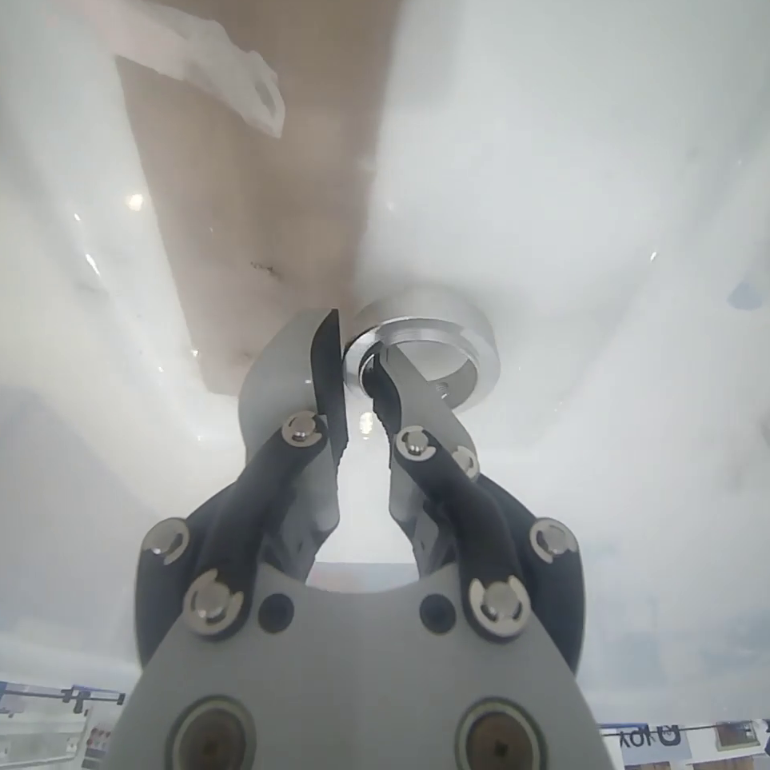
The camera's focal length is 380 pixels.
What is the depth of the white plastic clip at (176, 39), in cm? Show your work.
True span ≈ 1.5 cm
Edges: (159, 74), (190, 14)
Span in the image = √((190 − 159)² + (74 − 14)²) = 68 px
Distance = focal length × true span ÷ span in the image = 380 × 1.5 ÷ 68 = 8.4 cm
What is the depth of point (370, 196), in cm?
10.3
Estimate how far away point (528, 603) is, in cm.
6.0
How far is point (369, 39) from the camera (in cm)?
7.8
